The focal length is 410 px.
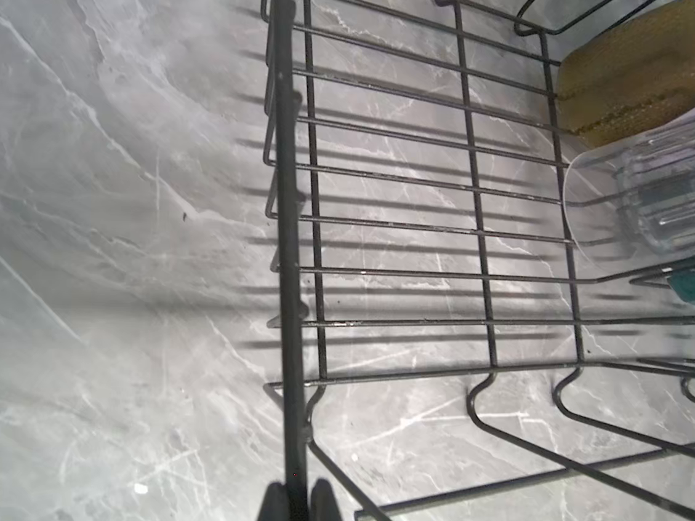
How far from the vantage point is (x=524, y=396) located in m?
0.287

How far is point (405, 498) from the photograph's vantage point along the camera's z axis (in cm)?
23.2

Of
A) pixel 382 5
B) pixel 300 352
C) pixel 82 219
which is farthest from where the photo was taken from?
pixel 382 5

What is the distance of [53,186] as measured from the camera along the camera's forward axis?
0.178 meters

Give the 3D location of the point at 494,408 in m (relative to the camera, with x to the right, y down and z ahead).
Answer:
(0.092, 0.089, 0.273)

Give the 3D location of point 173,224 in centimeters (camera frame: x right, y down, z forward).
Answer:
(-8.8, -1.7, 20.0)

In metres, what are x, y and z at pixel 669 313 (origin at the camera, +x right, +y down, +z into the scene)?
(0.268, 0.042, 0.378)

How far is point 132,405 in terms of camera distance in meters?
0.177

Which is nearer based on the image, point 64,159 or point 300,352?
point 300,352

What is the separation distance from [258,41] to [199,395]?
190 millimetres

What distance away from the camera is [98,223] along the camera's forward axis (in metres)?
0.184

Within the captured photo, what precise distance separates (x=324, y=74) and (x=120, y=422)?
0.695 ft

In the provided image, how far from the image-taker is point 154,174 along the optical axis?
0.200 metres

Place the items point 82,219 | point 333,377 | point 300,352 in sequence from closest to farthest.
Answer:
point 300,352 → point 82,219 → point 333,377

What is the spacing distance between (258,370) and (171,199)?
0.304 ft

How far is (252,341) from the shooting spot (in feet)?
0.682

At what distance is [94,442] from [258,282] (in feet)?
0.331

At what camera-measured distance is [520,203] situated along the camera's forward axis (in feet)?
1.046

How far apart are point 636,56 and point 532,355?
0.185m

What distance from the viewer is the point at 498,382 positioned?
10.96 inches

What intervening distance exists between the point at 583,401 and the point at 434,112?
0.220m

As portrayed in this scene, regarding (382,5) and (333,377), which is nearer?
(333,377)

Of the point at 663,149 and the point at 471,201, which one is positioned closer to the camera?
the point at 663,149
